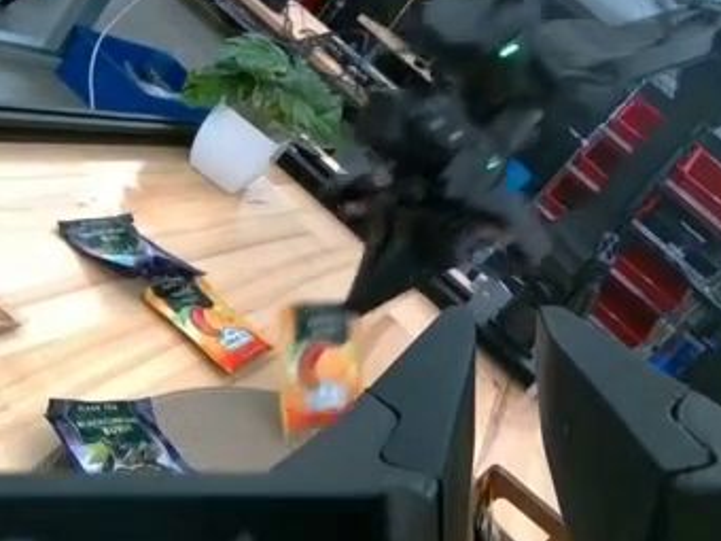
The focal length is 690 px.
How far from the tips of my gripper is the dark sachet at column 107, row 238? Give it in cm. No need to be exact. roughly 40 cm
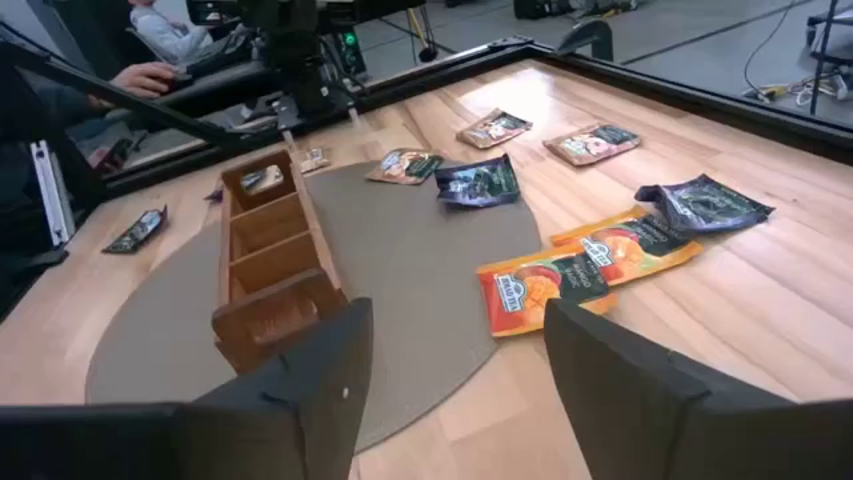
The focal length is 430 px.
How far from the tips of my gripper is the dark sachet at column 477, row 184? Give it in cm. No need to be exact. roughly 30 cm
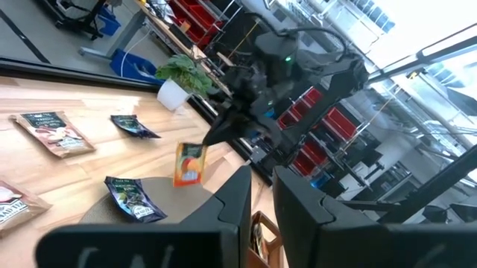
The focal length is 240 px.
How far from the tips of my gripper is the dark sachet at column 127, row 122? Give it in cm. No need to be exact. roughly 39 cm
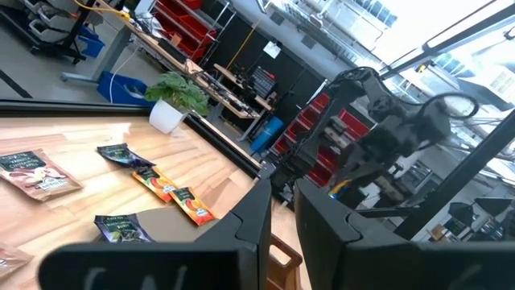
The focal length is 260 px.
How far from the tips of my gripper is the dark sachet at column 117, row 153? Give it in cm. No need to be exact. roughly 40 cm
